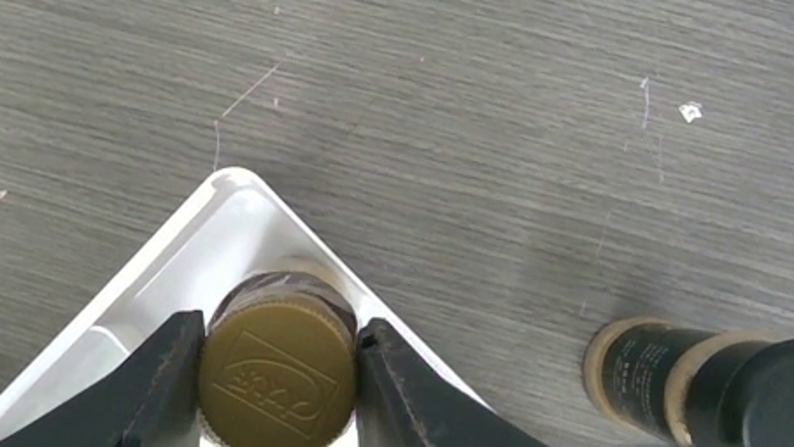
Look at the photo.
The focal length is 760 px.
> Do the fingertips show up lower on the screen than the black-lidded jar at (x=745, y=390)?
No
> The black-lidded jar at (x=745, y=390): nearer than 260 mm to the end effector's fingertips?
Yes
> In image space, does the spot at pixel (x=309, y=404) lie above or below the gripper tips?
Below
